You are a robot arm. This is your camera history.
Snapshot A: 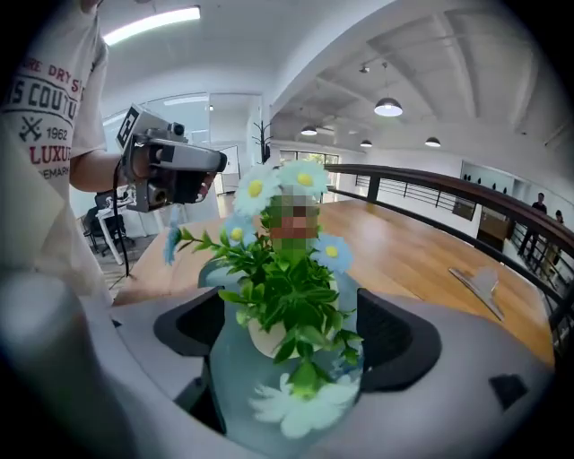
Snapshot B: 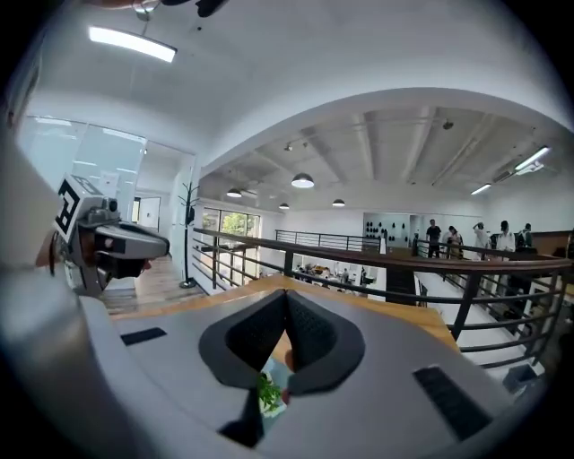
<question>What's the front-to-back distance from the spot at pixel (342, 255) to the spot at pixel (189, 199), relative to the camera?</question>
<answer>Approximately 43.7in</answer>
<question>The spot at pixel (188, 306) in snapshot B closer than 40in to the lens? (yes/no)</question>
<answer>Yes</answer>
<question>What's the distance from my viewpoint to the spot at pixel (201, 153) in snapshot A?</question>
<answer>Approximately 4.6in</answer>
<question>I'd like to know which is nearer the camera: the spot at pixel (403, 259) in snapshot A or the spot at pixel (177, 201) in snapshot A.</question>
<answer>The spot at pixel (177, 201) in snapshot A</answer>
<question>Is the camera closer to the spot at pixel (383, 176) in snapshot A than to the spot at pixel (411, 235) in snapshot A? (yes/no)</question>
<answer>No</answer>
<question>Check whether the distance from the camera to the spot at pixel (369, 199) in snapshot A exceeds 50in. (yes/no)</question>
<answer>No</answer>
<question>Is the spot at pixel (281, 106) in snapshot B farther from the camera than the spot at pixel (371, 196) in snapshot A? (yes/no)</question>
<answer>Yes</answer>
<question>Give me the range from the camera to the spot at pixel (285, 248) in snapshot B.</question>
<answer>Approximately 41.3in</answer>
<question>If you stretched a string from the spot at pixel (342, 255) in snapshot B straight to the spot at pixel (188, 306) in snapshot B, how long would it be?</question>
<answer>Approximately 32.5in</answer>
